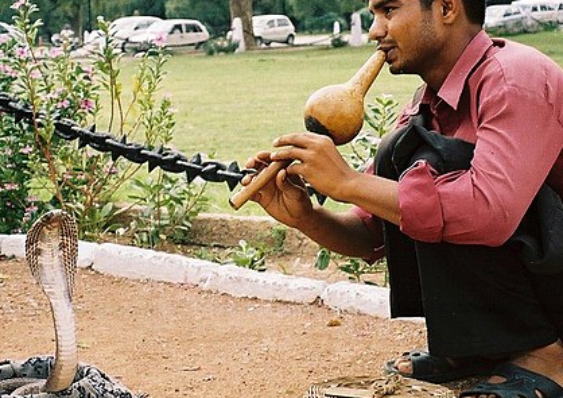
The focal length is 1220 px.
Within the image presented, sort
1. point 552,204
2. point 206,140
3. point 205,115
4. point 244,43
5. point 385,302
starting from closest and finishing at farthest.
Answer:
point 552,204
point 385,302
point 206,140
point 205,115
point 244,43

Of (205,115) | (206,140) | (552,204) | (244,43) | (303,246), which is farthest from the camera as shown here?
(244,43)

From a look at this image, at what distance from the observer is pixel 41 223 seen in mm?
3042

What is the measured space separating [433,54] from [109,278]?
2558mm

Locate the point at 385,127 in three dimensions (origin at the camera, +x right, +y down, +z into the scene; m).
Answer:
(0.47, -0.32, 5.52)

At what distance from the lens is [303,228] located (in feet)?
11.5

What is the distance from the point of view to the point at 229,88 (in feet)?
61.3

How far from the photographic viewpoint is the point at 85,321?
15.7ft

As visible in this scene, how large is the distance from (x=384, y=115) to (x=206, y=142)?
5.49 metres

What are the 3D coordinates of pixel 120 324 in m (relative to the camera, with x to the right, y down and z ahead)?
(-0.63, 0.49, 4.73)

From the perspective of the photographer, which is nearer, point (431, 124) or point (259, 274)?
point (431, 124)

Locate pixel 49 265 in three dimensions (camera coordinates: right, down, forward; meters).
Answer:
(-0.60, 0.17, 3.11)

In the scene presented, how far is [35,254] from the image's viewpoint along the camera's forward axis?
10.1 ft

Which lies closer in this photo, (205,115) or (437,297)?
(437,297)

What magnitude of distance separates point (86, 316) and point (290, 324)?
0.87 metres

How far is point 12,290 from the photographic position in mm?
5370

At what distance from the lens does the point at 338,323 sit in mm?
4503

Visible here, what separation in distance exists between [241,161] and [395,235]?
5783mm

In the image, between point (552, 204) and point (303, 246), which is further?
point (303, 246)

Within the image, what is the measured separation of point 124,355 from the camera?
4285 millimetres

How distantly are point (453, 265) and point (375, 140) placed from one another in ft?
7.15

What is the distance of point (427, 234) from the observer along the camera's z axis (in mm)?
3041

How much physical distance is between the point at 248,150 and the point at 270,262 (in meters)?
4.17
